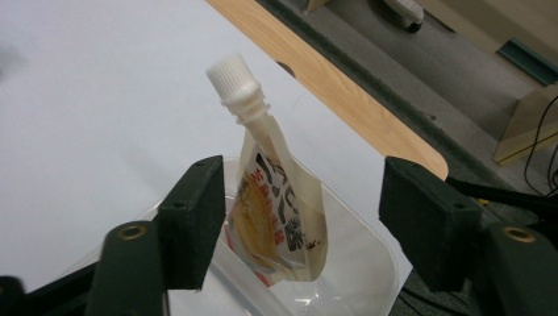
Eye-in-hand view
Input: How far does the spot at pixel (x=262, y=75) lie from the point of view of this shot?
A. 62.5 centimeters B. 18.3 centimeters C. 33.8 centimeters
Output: C
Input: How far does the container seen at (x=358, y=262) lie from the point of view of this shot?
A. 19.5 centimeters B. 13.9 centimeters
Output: A
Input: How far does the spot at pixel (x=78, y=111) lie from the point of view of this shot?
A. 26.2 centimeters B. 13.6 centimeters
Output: A
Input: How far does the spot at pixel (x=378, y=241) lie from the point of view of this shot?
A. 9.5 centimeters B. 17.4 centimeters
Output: B
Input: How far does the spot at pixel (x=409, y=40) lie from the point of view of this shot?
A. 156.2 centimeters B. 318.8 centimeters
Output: A
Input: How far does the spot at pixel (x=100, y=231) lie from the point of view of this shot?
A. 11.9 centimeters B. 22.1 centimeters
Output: B
